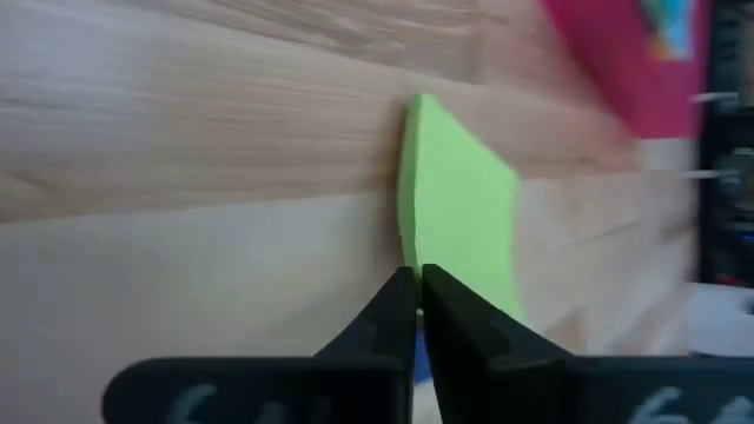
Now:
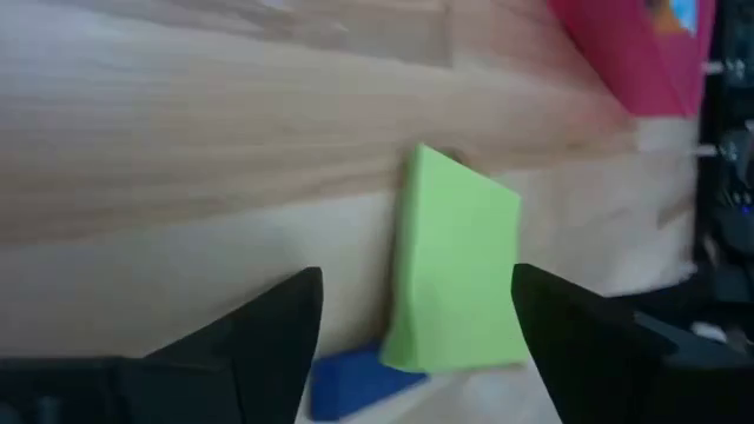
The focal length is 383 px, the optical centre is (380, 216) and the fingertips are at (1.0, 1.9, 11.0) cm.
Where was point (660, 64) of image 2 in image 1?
[661, 87]
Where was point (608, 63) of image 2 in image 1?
[614, 85]
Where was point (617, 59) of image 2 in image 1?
[622, 83]
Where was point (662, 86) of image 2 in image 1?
[661, 107]
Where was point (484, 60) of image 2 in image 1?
[507, 79]
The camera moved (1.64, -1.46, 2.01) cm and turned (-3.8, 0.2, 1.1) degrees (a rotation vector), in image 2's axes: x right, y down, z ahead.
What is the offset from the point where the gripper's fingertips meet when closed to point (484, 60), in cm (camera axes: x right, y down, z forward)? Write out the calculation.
Same point in image 1: (507, 79)
Lens distortion: small
With the camera's turn undone = (507, 79) rotated by (3.8, -0.2, -1.1) degrees = (506, 47)
Shift in x = 506 − 484 = 22 px
Pixels from centre = 506 − 380 = 126 px
Depth = (focal length × move right − pixels from centre × move ahead) ÷ shift = (383 × 1.64 − 126 × 2.01) ÷ 22 = (628.12 − 253.26) ÷ 22 = 374.86 ÷ 22 = 17.0 cm
Right of the camera = (x − centre x) × depth ÷ focal length = (484 − 380) × 17.0 ÷ 383 = 4.6 cm
Down from the camera = (y − centre y) × depth ÷ focal length = (60 − 216) × 17.0 ÷ 383 = -6.9 cm
From the fingertips = (right, down, depth) − fingertips = (4.6, -6.9, 17.0) − (1.0, 1.9, 11.0) = (3.6, -8.8, 6.0) cm
Would the fingertips close on that exact spot? no
